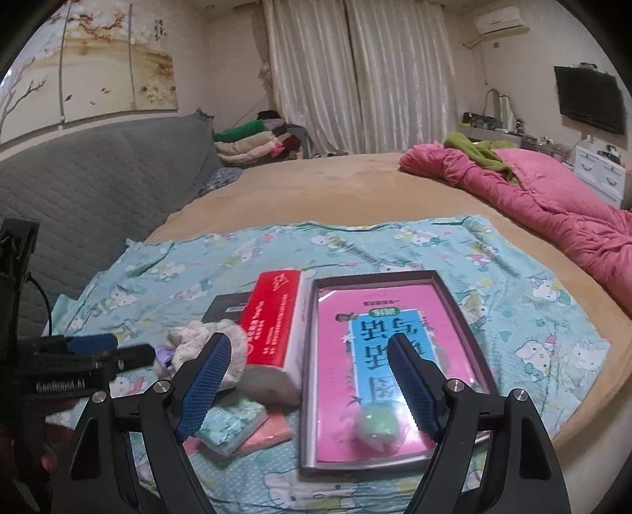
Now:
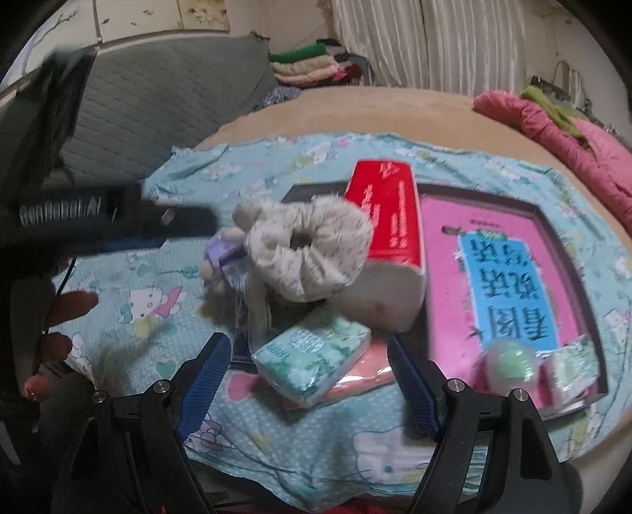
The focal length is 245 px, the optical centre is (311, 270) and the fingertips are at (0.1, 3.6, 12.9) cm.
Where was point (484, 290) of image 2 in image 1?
[367, 364]
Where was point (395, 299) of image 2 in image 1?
[278, 386]
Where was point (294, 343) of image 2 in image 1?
[213, 417]
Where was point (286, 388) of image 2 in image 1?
[210, 444]
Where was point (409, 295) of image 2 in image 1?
[285, 383]
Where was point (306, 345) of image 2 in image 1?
[220, 418]
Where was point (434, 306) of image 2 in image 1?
[320, 384]
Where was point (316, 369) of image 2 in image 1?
[226, 432]
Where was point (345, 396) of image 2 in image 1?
[255, 449]
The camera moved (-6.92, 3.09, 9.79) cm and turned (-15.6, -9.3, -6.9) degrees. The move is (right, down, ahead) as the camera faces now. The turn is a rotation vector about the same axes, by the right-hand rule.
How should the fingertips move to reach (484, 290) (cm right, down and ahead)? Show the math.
Match in image 1: (367, 364)
Lens distortion: too large to triangulate
Estimated depth ≈ 20.9 cm
Right of the camera ≈ 18.1 cm
Down from the camera ≈ 2.0 cm
Offset = (right, down, depth) - fingertips = (18.1, 2.0, 20.9) - (0.1, 3.6, 12.9) = (18.0, -1.6, 8.0) cm
Between the fingers? no
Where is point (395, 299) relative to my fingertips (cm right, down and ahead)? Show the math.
Match in image 1: (278, 386)
Lens distortion: too large to triangulate
Estimated depth ≈ 17.5 cm
Right of the camera ≈ 6.3 cm
Down from the camera ≈ 2.1 cm
Offset = (right, down, depth) - fingertips = (6.3, 2.1, 17.5) - (0.1, 3.6, 12.9) = (6.2, -1.5, 4.6) cm
Between the fingers? no
